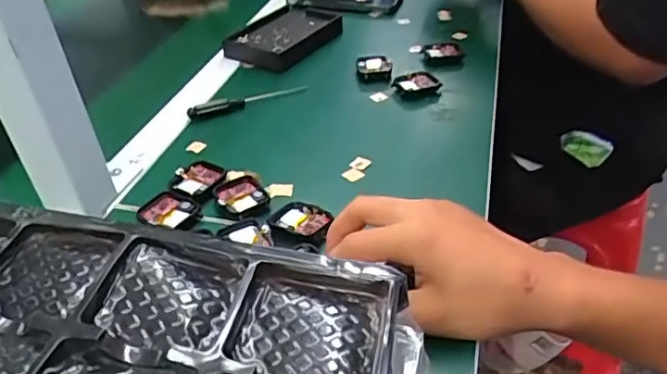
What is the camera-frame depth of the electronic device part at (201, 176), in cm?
47.3
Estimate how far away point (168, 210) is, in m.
0.437
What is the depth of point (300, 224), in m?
0.416
